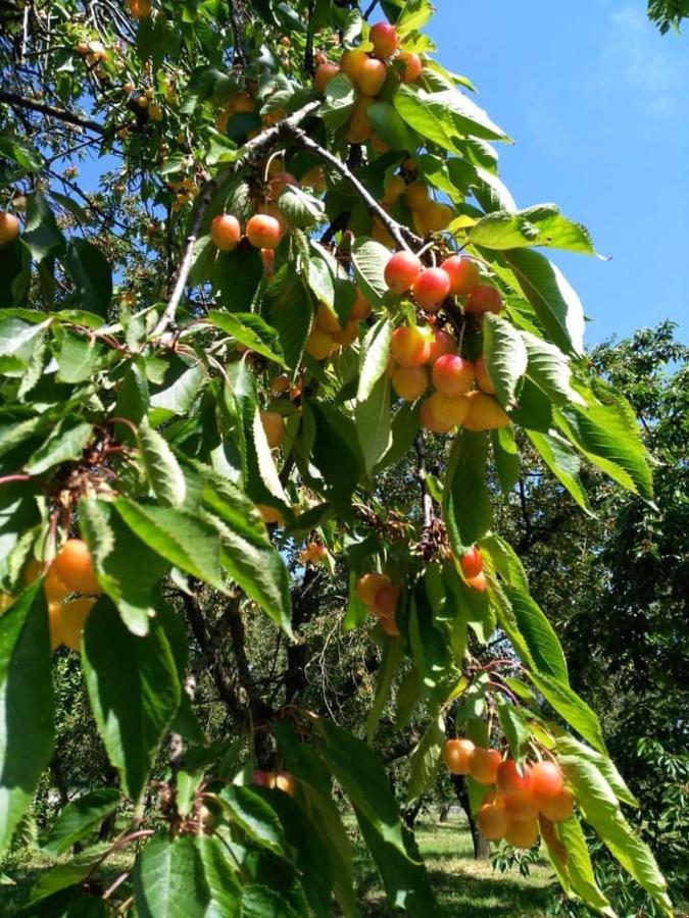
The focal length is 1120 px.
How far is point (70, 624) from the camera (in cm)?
48.8
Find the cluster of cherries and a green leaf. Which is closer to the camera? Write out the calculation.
Cluster of cherries: at (440, 346), depth ≈ 61.2 cm
Green leaf: at (130, 691), depth ≈ 46.1 cm
Comparison: 46.1 < 61.2
Answer: green leaf
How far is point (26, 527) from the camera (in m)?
0.47
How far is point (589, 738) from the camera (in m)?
0.67
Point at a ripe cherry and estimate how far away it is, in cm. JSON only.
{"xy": [76, 567], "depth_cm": 46.4}
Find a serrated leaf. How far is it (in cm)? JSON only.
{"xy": [503, 357], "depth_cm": 56.1}
